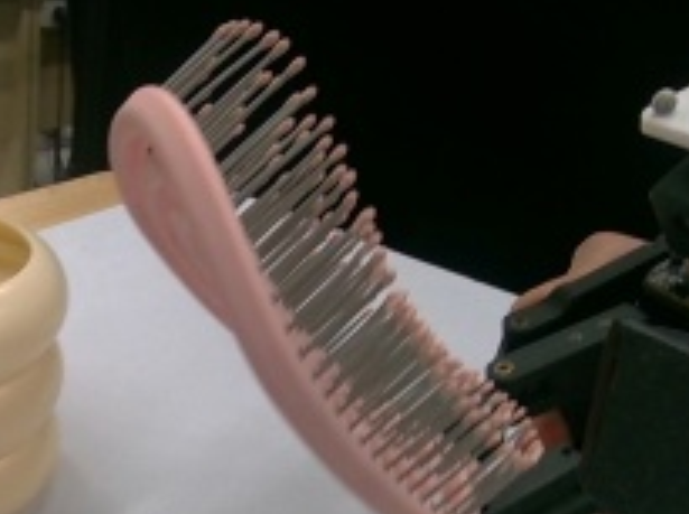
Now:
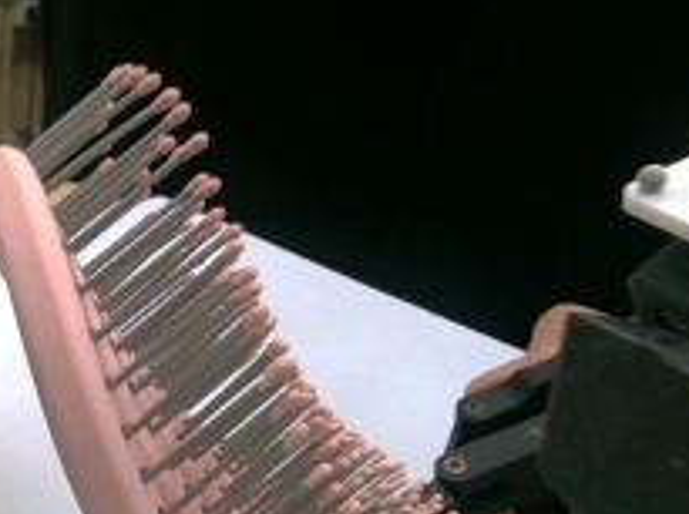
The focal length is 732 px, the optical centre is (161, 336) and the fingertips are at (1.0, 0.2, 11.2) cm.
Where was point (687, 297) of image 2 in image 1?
out of view
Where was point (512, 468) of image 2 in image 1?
[555, 368]
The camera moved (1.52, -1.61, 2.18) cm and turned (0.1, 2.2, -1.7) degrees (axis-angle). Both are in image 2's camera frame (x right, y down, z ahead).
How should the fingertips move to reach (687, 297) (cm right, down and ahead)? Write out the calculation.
In image 1: out of view, so can't triangulate
Depth ~ 15.9 cm
Right of the camera ~ 11.6 cm
Down from the camera ~ -0.9 cm
From the fingertips = (right, down, depth) - fingertips = (11.6, -0.9, 15.9) - (1.0, 0.2, 11.2) = (10.6, -1.1, 4.7) cm
Would closing now pinch that exact spot? no
